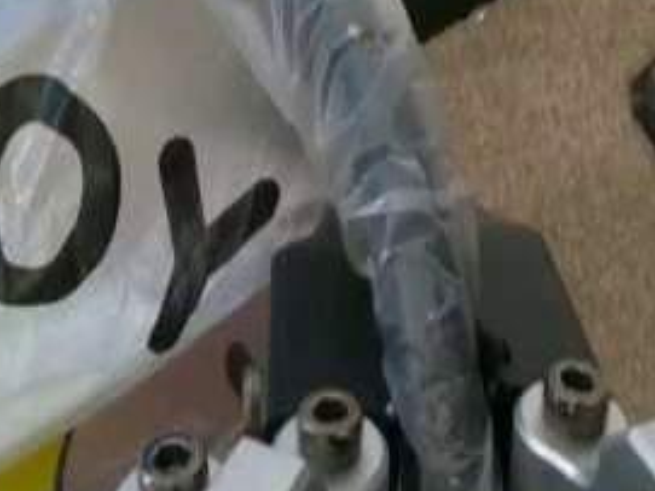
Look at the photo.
So how far away from us is the point at (574, 61) in this picture (centimeters)? Tell me briefly.
That's 48.4 cm.
So how far away from us is the point at (482, 47) in this picture (centimeters)? Tell me briefly.
That's 51.7 cm.
So how far away from us is the point at (648, 177) in this picture (centimeters)? Tell me briefly.
That's 44.6 cm.
